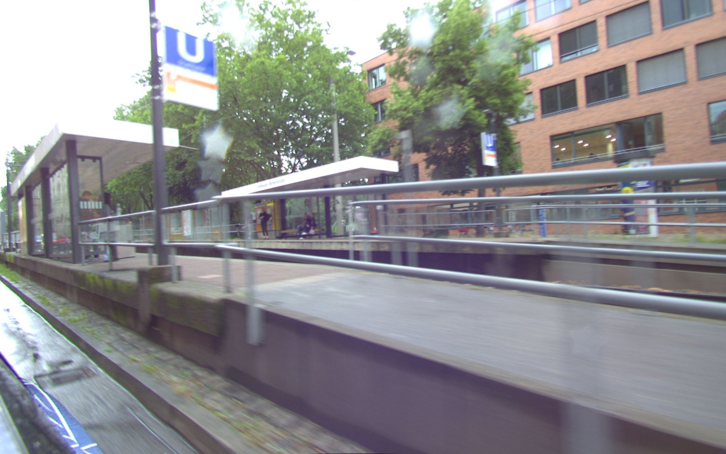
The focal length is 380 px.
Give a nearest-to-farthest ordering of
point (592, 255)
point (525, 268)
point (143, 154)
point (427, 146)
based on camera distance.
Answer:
point (592, 255) → point (143, 154) → point (525, 268) → point (427, 146)

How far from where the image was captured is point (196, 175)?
36.8 meters

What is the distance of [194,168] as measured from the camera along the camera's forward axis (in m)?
31.2

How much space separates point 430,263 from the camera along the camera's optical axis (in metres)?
12.7

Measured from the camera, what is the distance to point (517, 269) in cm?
1072

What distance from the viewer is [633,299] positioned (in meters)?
7.57

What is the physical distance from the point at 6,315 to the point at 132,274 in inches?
172

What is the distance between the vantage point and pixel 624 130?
1002 inches

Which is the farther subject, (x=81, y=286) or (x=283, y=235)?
(x=283, y=235)

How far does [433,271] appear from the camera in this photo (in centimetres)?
1262

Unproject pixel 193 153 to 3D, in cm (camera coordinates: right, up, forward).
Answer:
(-1145, 493, 2637)

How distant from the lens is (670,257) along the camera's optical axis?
8.18 metres

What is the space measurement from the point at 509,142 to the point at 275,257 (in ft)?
41.4

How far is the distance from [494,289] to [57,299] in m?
9.09

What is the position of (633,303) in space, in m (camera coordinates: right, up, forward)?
(4.74, -1.30, 6.47)

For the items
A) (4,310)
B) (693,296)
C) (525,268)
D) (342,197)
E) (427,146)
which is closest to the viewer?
(693,296)

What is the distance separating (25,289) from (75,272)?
13.1ft

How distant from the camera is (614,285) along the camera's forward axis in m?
8.67

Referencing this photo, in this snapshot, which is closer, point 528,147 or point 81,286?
point 81,286

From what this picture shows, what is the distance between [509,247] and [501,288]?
4.03ft

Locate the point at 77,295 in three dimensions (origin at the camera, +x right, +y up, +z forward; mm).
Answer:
(-5538, -1346, 7458)

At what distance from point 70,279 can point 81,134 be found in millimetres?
2932
